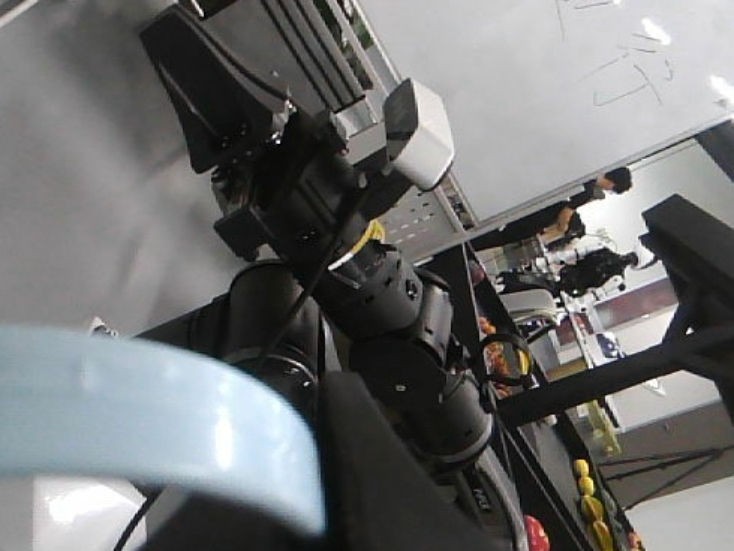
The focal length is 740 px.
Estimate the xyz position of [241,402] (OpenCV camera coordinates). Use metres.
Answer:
(-0.014, 0.014, 0.084)

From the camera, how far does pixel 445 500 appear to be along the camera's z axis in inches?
3.22

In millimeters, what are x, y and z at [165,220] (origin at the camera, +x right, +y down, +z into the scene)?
(-587, -158, 2112)

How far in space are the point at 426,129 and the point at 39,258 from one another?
159.0 centimetres

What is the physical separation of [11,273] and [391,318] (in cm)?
143.7

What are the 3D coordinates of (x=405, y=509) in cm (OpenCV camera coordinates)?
(0.4, 2.5, 8.0)

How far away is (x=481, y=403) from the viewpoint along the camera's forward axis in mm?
497

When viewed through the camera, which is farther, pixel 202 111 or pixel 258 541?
pixel 202 111

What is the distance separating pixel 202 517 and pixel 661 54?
2114 mm

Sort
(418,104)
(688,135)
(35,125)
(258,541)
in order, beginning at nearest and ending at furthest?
1. (258,541)
2. (418,104)
3. (35,125)
4. (688,135)

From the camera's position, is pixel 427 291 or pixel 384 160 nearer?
pixel 384 160

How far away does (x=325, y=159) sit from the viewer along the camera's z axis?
384 millimetres

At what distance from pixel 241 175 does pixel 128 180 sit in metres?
1.780

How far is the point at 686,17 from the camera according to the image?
1900 mm

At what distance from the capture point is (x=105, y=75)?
2.144m

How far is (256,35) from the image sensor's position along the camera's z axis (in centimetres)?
192.1

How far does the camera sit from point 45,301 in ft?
5.535

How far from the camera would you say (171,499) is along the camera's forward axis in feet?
1.479

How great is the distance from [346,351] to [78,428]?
420mm

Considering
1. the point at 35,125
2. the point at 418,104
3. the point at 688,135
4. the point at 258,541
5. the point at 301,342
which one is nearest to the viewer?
the point at 258,541

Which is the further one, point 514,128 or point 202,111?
point 514,128

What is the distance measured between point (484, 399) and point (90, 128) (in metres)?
1.750

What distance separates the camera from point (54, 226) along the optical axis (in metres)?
1.780
